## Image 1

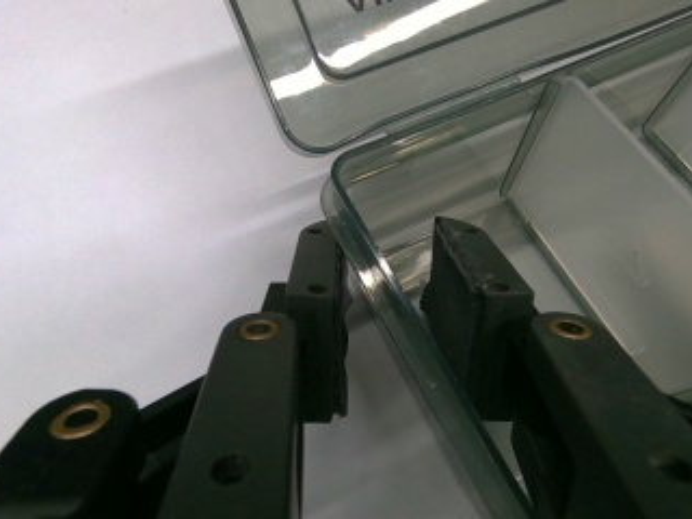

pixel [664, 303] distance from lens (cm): 8.6
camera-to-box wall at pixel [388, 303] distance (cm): 7.4
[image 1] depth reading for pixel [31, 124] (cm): 14.0
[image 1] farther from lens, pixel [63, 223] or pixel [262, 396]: pixel [63, 223]
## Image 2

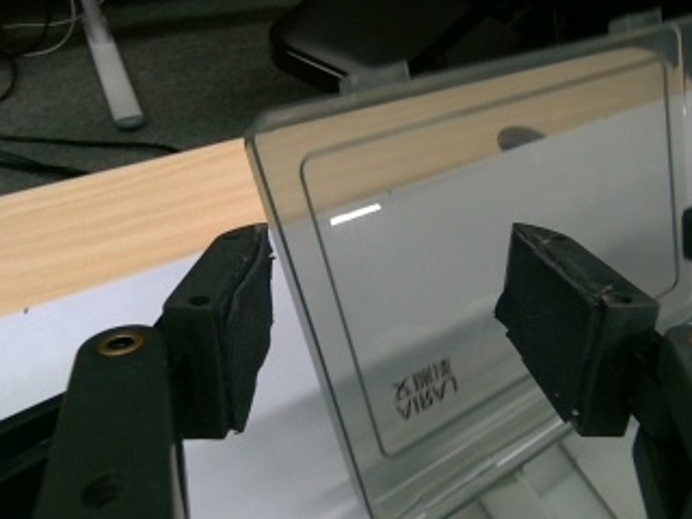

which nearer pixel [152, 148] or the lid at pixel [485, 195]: lid at pixel [485, 195]
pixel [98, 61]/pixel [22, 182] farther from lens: pixel [98, 61]
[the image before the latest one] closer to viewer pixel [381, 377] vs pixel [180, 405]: pixel [180, 405]
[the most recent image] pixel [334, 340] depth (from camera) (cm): 14.9
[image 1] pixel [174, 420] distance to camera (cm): 6.6
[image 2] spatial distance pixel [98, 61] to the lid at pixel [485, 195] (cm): 145.8
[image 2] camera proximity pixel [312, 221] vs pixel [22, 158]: pixel [312, 221]
